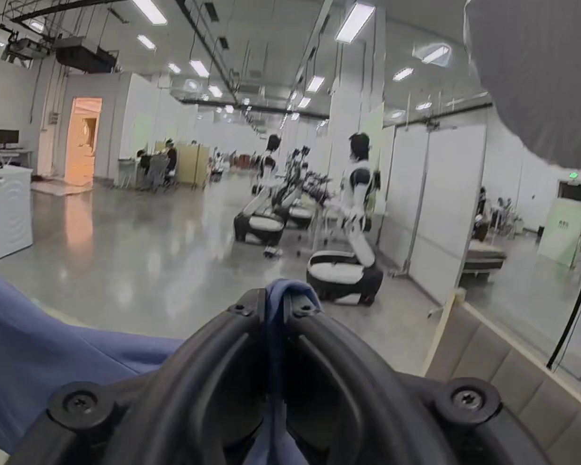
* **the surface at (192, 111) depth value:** 6.77 m
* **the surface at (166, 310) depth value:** 2.01 m
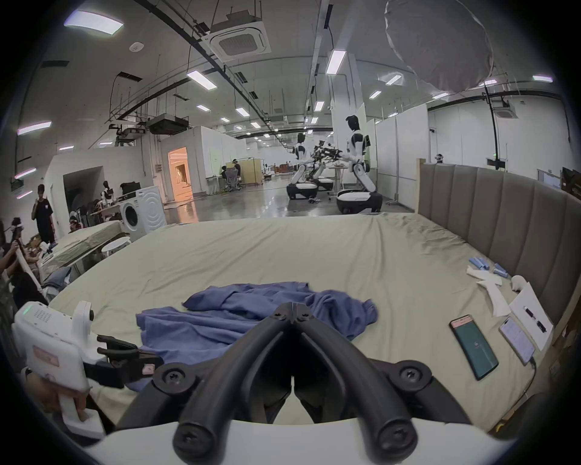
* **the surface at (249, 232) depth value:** 0.86 m
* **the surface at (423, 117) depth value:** 1.68 m
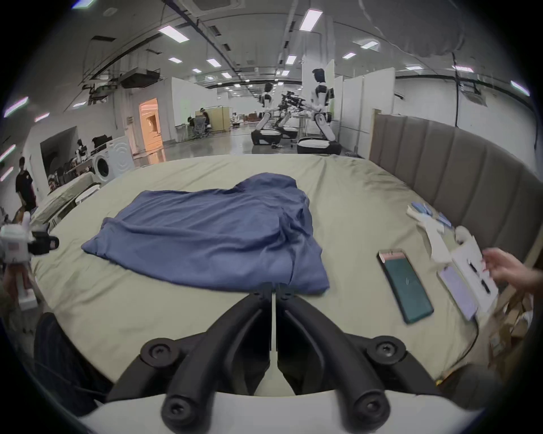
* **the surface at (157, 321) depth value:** 0.17 m
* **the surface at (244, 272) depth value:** 0.25 m
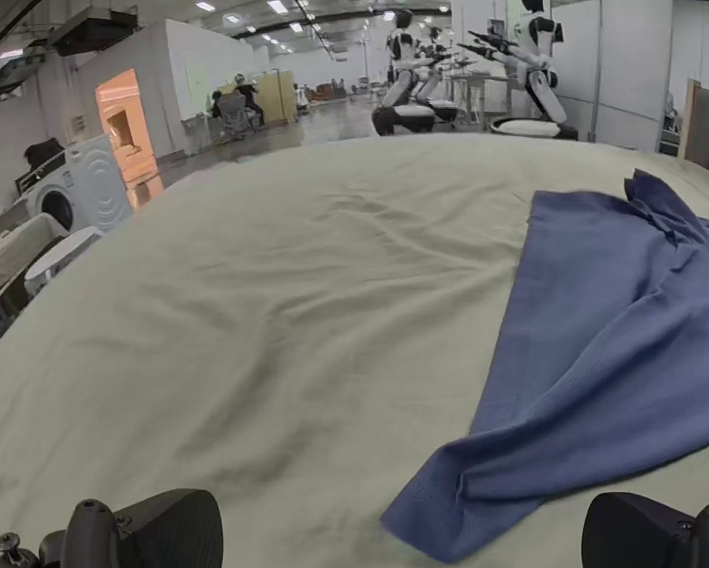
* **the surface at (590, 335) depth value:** 0.18 m
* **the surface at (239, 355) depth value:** 0.23 m
